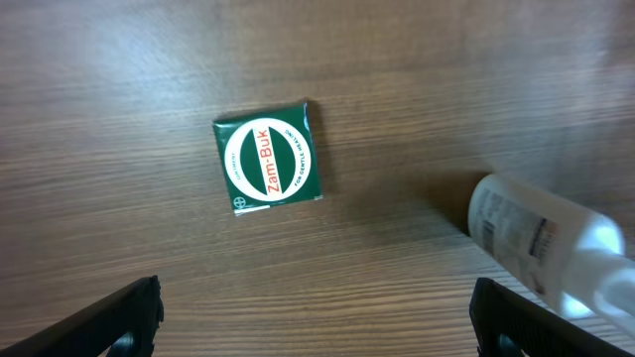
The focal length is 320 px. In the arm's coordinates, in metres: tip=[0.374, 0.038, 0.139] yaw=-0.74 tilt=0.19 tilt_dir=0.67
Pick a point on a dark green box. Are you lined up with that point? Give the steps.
Dark green box: pixel (263, 138)
Where the gripper would land: (311, 179)
Offset right in the picture ≈ -0.032 m
Offset up in the picture ≈ 0.028 m
Picture right, in the arm's axes = (cos(yaw), sin(yaw)) = (cos(-0.74), sin(-0.74)) = (0.738, -0.674)
Picture up, in the arm's axes = (-sin(yaw), cos(yaw)) = (0.674, 0.738)
Move = offset right × picture right + offset up × picture up = -0.032 × (0.738, -0.674) + 0.028 × (0.674, 0.738) = (-0.005, 0.042) m
Goal = tip + move = (0.374, 0.038) + (-0.005, 0.042) = (0.369, 0.080) m
Length of the move = √((-0.005)² + 0.042²) = 0.042 m
Lined up (within 0.02 m)? 0.042 ≥ 0.02, so no
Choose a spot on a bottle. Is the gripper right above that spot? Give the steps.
Bottle: pixel (552, 241)
Where the gripper would land: (311, 179)
Offset right in the picture ≈ 0.129 m
Offset up in the picture ≈ -0.019 m
Picture right, in the arm's axes = (cos(yaw), sin(yaw)) = (cos(-0.74), sin(-0.74)) = (0.738, -0.674)
Picture up, in the arm's axes = (-sin(yaw), cos(yaw)) = (0.674, 0.738)
Move = offset right × picture right + offset up × picture up = 0.129 × (0.738, -0.674) + (-0.019) × (0.674, 0.738) = (0.082, -0.101) m
Goal = tip + move = (0.374, 0.038) + (0.082, -0.101) = (0.456, -0.063) m
Length of the move = √(0.082² + (-0.101)²) = 0.130 m
Lined up (within 0.02 m)? 0.130 ≥ 0.02, so no
